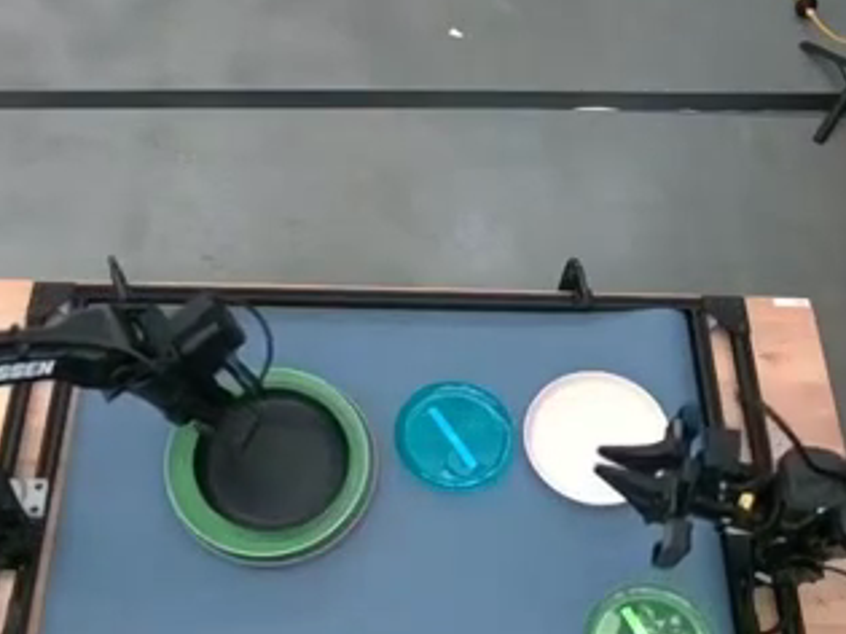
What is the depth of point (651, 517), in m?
0.87
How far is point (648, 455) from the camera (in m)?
0.89
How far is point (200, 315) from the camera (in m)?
0.85
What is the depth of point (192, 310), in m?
0.85
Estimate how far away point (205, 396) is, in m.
0.96
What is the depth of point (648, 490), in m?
0.86
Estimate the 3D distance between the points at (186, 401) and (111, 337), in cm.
15.1
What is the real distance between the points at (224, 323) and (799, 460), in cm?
56.3
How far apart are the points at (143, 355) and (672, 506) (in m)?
0.54
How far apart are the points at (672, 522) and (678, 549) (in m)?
0.03
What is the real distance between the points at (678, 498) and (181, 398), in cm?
52.8
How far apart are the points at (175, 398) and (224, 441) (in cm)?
7.2
